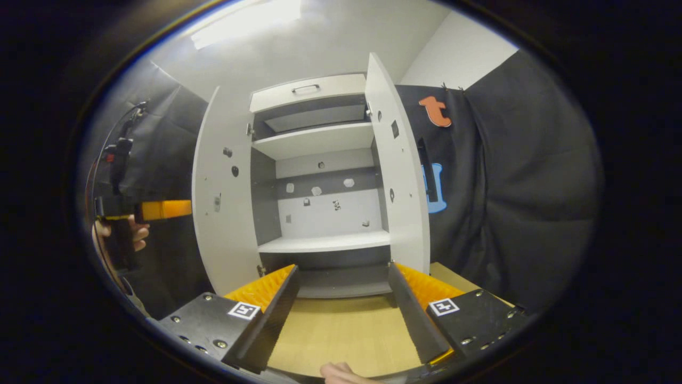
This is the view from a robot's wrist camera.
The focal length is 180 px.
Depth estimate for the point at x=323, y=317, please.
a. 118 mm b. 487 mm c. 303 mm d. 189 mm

b

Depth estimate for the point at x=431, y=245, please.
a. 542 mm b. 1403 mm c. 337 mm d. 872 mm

d

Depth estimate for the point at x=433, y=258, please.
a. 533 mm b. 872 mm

b

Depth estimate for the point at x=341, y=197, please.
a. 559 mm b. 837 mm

b

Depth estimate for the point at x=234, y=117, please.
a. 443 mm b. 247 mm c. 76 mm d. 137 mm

a

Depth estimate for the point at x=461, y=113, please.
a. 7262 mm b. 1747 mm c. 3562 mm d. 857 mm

d

